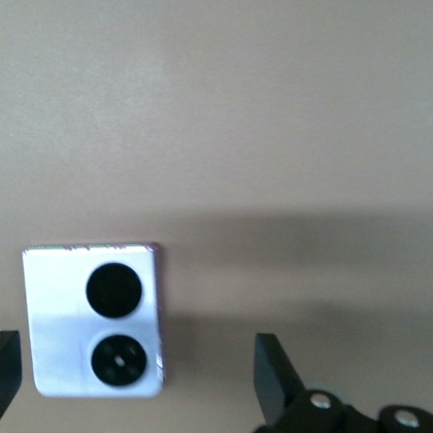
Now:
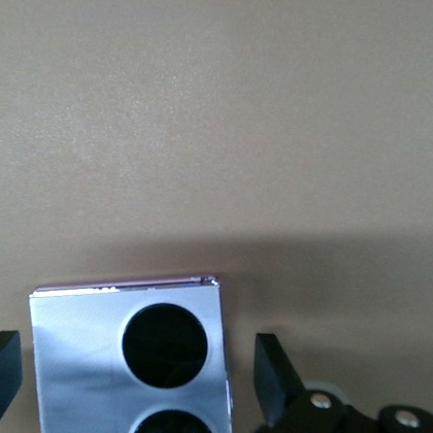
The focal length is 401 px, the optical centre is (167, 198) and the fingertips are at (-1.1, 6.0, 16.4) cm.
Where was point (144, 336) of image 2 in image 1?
[100, 283]
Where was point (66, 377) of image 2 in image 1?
[47, 311]
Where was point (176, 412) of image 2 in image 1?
[121, 336]
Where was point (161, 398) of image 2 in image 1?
[111, 325]
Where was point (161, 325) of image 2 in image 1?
[113, 277]
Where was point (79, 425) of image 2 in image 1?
[56, 343]
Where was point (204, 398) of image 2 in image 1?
[141, 328]
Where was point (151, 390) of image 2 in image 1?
[104, 319]
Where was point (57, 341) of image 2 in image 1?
[41, 286]
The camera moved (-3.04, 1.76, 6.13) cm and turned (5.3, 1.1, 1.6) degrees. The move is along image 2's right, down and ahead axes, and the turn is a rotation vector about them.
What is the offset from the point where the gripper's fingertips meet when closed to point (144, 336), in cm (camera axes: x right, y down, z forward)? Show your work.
Same point in image 1: (100, 283)
Lens distortion: small
Corrected for the turn = (100, 283) rotated by (-5.3, -1.1, -1.6) degrees = (93, 325)
Shift in x = 93 - 144 = -51 px
Pixels from centre = 93 - 167 = -74 px
Depth = (focal length · move right - pixels from centre · move ahead) / shift = (401 · (-3.04) - (-74) · 6.13) / (-51) = (-1219.04 - (-453.62)) / (-51) = -765.42 / (-51) = 15.0 cm
Right of the camera = (x - centre x) · depth / focal length = (144 - 167) · 15.0 / 401 = -0.9 cm
Down from the camera = (y - centre y) · depth / focal length = (336 - 198) · 15.0 / 401 = 5.2 cm
From the fingertips = (right, down, depth) - fingertips = (-0.9, 5.2, 15.0) - (-1.1, 6.0, 16.4) = (0.2, -0.8, -1.4) cm
Between the fingers? yes
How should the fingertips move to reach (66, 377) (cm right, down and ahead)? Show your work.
Same point in image 1: (47, 311)
Lens distortion: small
Corrected for the turn = (47, 311) rotated by (-5.3, -1.1, -1.6) degrees = (38, 357)
Shift in x = 38 - 66 = -28 px
Pixels from centre = 38 - 167 = -129 px
Depth = (focal length · move right - pixels from centre · move ahead) / shift = (401 · (-3.04) - (-129) · 6.13) / (-28) = (-1219.04 - (-790.77)) / (-28) = -428.27 / (-28) = 15.3 cm
Right of the camera = (x - centre x) · depth / focal length = (66 - 167) · 15.3 / 401 = -3.9 cm
Down from the camera = (y - centre y) · depth / focal length = (377 - 198) · 15.3 / 401 = 6.8 cm
From the fingertips = (right, down, depth) - fingertips = (-3.9, 6.8, 15.3) - (-1.1, 6.0, 16.4) = (-2.8, 0.8, -1.1) cm
Between the fingers? maybe
